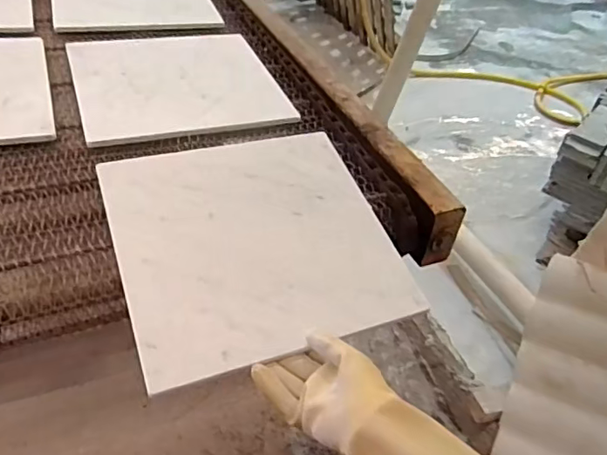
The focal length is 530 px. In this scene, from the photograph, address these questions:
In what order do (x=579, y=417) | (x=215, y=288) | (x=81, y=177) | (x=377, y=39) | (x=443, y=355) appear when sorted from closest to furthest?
1. (x=215, y=288)
2. (x=81, y=177)
3. (x=579, y=417)
4. (x=443, y=355)
5. (x=377, y=39)

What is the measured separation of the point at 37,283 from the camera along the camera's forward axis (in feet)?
1.790

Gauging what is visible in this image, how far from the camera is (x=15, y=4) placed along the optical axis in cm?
98.3

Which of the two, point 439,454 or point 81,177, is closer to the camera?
point 439,454

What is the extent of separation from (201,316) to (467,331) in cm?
111.1

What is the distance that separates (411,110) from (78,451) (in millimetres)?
1954

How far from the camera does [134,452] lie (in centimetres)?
114.3

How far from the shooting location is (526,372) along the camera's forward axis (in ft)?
3.971

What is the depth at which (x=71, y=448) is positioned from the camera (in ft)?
3.700

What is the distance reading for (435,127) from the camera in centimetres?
223.6

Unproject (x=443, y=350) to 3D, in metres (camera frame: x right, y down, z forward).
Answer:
(0.344, 0.303, 1.295)

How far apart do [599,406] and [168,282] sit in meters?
0.982

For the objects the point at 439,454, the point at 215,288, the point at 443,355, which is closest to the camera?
the point at 439,454

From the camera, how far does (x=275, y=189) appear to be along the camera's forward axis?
26.05 inches

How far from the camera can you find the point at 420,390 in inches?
51.22

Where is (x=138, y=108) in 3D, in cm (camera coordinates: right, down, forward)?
(-23.3, -16.8, 76.0)

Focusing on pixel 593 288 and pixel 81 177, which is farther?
pixel 593 288

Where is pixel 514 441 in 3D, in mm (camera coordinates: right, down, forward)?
(437, 444, 1087)

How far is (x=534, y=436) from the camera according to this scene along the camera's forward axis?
3.675 ft

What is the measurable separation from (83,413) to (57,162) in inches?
28.88

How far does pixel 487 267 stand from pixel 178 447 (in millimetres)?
922

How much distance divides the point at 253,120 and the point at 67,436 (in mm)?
824

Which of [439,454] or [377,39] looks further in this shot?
[377,39]
